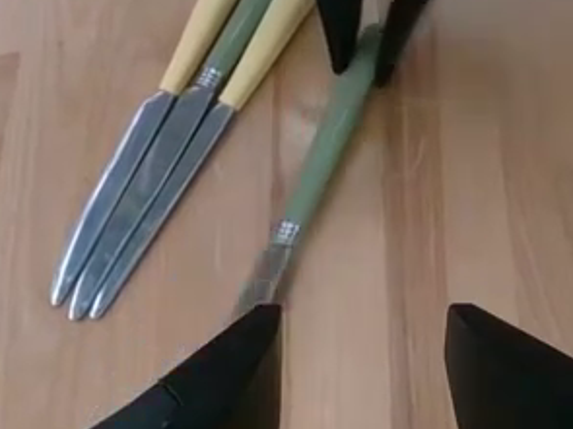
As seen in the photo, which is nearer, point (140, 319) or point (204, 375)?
point (204, 375)

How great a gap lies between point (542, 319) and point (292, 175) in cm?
11.4

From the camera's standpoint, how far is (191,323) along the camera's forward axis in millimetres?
253

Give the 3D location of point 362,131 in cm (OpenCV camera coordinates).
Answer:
(3.2, -3.5, 26.4)

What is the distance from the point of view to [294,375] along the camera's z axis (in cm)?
23.3

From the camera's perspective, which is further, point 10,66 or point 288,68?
point 10,66

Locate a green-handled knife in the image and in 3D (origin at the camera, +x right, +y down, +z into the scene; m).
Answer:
(331,140), at (0.019, -0.031, 0.265)

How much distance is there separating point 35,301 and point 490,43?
0.225m

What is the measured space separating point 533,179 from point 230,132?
0.129 meters

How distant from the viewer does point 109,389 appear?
253mm

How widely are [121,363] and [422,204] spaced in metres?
0.137

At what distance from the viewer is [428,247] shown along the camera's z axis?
0.237m

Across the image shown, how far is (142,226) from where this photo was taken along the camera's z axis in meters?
0.276

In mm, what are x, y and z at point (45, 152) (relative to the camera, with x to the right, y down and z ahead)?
(-116, -30, 309)

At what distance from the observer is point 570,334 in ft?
0.694

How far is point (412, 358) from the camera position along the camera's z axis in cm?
22.4

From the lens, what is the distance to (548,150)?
23.8cm

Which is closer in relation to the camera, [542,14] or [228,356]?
[228,356]
